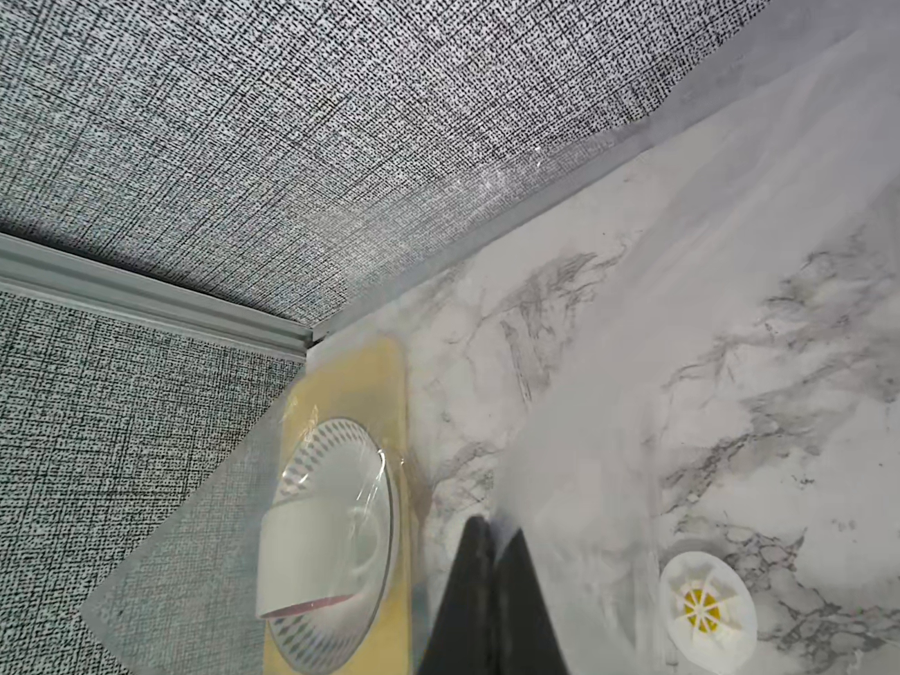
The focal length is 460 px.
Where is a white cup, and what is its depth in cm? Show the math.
Position in the image: (318, 534)
Edge pixels: (259, 556), (376, 559)
Span in pixels = √((376 − 259)² + (559 − 556)²) = 117 px
True span ≈ 9.7 cm
Depth = focal length × true span ÷ span in pixels = 460 × 9.7 ÷ 117 = 38.1 cm
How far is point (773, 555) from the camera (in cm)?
26.0
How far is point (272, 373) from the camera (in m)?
0.61
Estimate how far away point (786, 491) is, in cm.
26.5
